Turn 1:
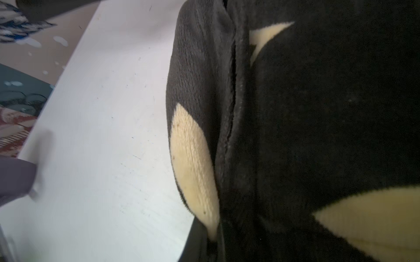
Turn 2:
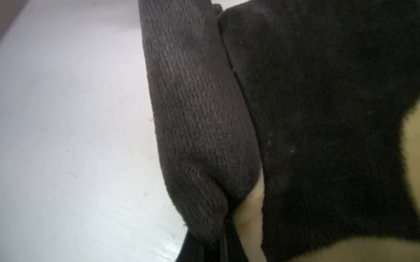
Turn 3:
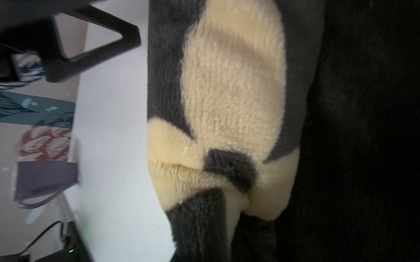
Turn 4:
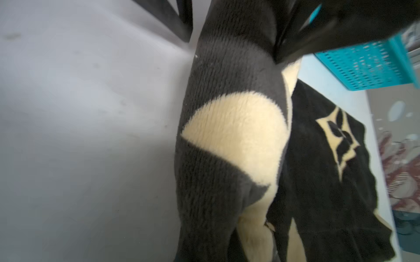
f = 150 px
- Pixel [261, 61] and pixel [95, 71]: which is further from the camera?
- Pixel [95, 71]
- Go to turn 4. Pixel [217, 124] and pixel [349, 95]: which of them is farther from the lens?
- Pixel [349, 95]
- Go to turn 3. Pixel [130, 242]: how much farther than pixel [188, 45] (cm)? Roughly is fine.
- 16 centimeters
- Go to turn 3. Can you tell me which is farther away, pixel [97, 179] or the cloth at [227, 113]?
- Pixel [97, 179]
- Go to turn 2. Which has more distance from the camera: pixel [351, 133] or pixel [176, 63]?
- Pixel [351, 133]
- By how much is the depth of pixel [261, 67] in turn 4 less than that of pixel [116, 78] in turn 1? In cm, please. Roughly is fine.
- 18 centimeters
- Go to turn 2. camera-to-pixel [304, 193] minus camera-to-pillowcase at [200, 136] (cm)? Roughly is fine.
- 2 centimeters
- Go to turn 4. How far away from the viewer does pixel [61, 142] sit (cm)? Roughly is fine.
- 9 centimeters
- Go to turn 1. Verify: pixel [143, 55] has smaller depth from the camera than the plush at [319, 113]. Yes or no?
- No
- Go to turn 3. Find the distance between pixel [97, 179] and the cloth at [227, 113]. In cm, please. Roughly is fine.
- 37 centimeters
